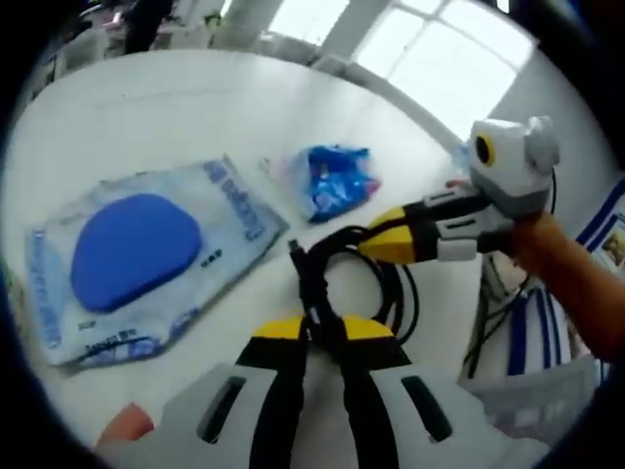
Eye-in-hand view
Range to the white table @ (x=176, y=107)? Tell me briefly. Close to 207 millimeters.
How wide should I open the fingers to get around the blue crinkled packet @ (x=338, y=180)? Tell me briefly. Something like 74 millimeters.
Estimate how far from the lens the blue crinkled packet @ (x=338, y=180) is. Tell me briefly. Its depth is about 227 millimeters.
